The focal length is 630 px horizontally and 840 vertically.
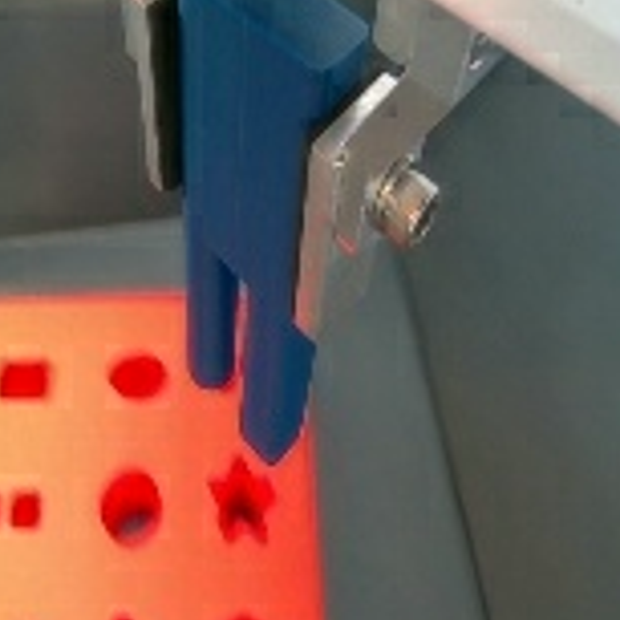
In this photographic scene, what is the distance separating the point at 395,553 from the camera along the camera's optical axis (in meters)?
0.417

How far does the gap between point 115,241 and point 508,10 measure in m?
0.479

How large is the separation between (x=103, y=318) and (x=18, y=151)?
0.434 feet

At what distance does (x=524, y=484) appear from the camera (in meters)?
0.406

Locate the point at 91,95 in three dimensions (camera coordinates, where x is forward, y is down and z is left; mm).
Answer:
(448, -118, 159)

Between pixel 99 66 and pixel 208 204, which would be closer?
pixel 208 204

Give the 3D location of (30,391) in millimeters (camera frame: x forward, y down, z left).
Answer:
(404, 41, 188)

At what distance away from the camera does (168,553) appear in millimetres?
348

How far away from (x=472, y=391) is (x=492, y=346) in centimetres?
2.6

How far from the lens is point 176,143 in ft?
0.471

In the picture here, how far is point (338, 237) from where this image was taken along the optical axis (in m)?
0.116

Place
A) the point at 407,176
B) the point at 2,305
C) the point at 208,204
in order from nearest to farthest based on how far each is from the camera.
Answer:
the point at 407,176
the point at 208,204
the point at 2,305

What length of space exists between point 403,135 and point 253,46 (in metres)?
0.030

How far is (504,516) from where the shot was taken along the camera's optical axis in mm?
409

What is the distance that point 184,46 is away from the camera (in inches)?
5.04

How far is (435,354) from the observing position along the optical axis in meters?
0.480

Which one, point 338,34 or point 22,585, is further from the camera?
point 22,585
